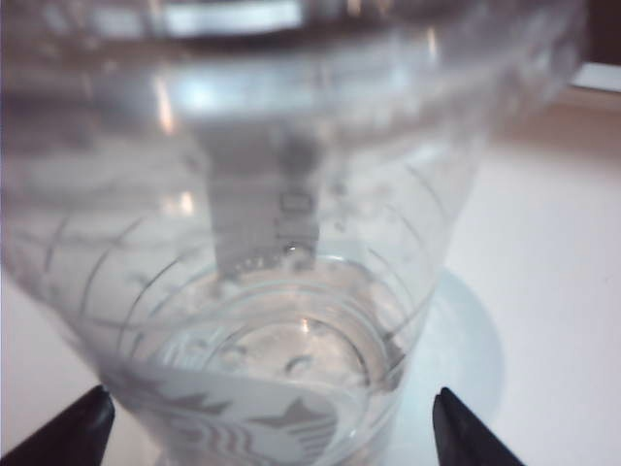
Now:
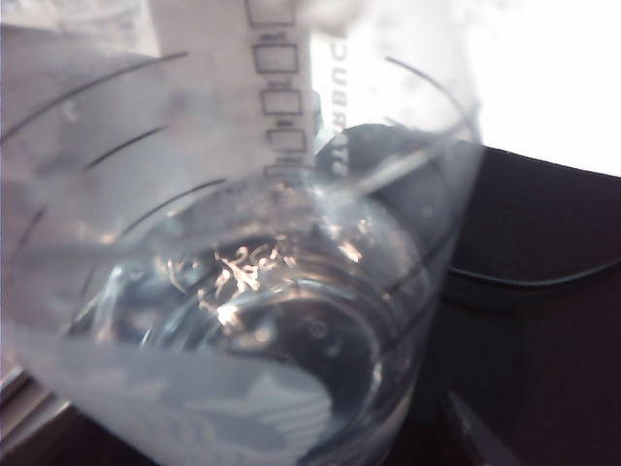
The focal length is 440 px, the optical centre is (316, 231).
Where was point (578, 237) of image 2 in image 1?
out of view
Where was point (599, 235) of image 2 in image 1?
out of view
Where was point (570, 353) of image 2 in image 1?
out of view
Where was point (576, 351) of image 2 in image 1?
out of view
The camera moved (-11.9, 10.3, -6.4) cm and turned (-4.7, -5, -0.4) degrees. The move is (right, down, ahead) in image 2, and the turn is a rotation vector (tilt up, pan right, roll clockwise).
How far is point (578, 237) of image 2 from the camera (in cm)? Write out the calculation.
In image 1: out of view, so can't triangulate
Estimated depth: about 14.7 cm
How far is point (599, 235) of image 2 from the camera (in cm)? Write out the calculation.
In image 1: out of view, so can't triangulate
Estimated depth: about 14.7 cm
